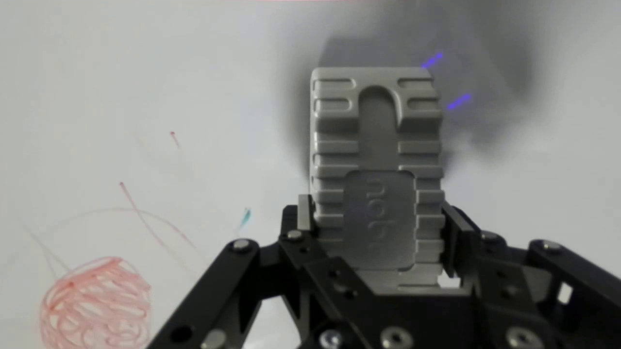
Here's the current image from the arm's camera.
Query: what depth is point (x=507, y=304) at
Result: About 8.4 cm
Query: So how far away from us is point (x=212, y=223) in this picture?
Result: About 21.3 cm
Query: 5.9 cm: is the grey eraser at (x=378, y=179) farther than that from the camera?
Result: Yes
Query: Point (x=302, y=258) — depth?
Result: About 11.0 cm
Query: Which one is closer up, point (x=404, y=243) or point (x=163, y=141)?
Result: Point (x=404, y=243)
Query: Does point (x=362, y=142) lie farther from the camera than point (x=204, y=79)?
Result: No
Query: What is the direct line distance between the grey eraser at (x=378, y=179) and point (x=204, y=79)?
Result: About 12.0 cm
